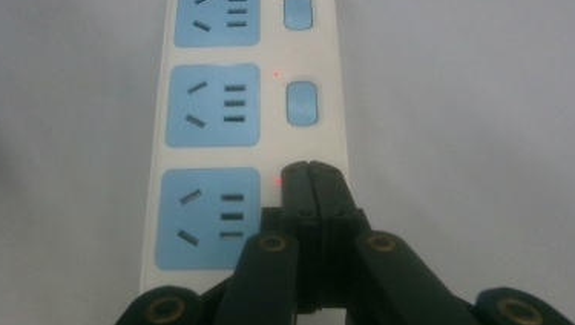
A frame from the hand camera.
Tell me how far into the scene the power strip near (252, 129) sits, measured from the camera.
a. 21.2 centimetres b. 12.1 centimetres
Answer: b. 12.1 centimetres
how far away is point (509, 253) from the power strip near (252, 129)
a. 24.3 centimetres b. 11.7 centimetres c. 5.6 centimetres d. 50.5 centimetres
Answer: b. 11.7 centimetres
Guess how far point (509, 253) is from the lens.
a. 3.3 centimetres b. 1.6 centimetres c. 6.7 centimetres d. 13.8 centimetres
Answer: d. 13.8 centimetres
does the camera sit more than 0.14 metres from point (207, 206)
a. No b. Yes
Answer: a. No
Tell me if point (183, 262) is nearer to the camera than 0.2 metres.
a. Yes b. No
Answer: a. Yes
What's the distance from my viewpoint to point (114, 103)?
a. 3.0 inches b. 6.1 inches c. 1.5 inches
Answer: b. 6.1 inches
